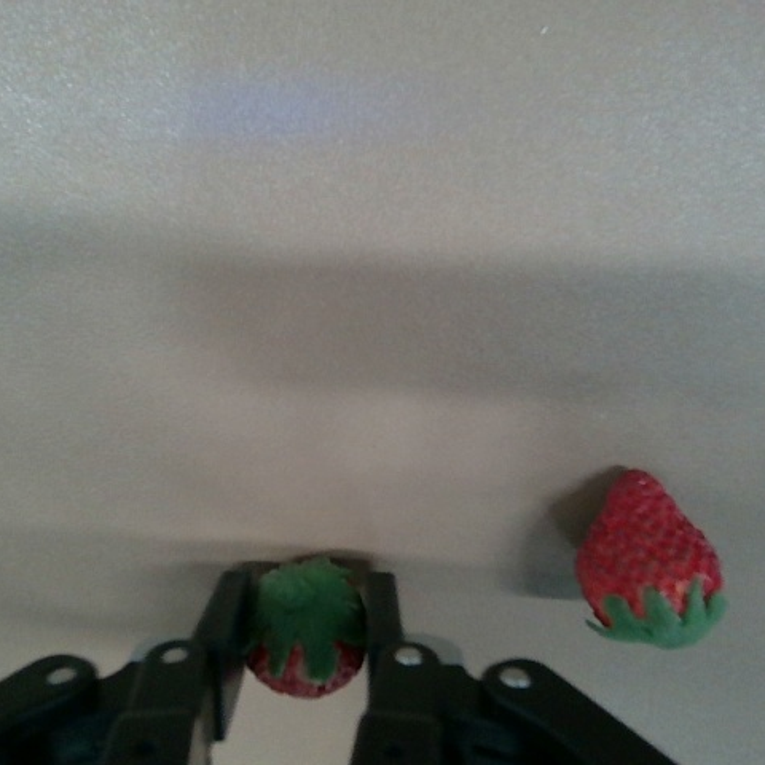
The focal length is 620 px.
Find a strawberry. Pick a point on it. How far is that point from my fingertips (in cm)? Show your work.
Where the fingertips would meet: pixel (310, 609), depth ≈ 16.4 cm
Strawberry: pixel (651, 577), depth ≈ 13.4 cm
Forward = object depth - fingertip depth = 13.4 - 16.4 = -3.0 cm
Right of the fingertips ≈ 7.6 cm
Down from the fingertips ≈ -1.8 cm
Straight-line distance = sqrt(forward^2 + right^2 + down^2) = sqrt((-3.0)^2 + 7.6^2 + (-1.8)^2) = 8.4 cm
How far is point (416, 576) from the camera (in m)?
0.162
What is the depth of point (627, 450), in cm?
15.3
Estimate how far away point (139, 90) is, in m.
0.127
